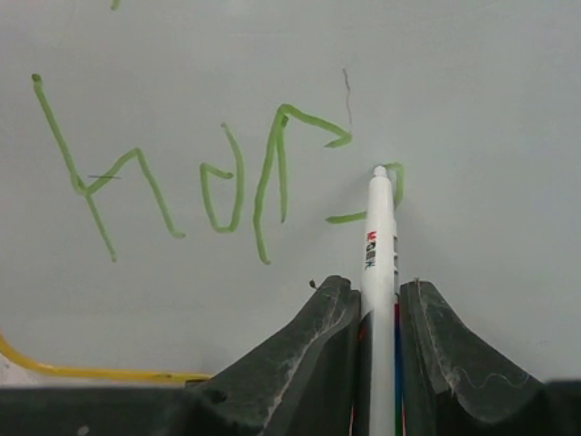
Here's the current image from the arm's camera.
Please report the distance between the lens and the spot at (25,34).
19 centimeters
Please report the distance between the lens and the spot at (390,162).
19 centimeters
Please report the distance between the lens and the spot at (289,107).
19 centimeters
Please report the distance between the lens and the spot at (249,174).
20 centimeters
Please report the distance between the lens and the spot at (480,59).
17 centimeters
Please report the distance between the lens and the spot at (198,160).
21 centimeters
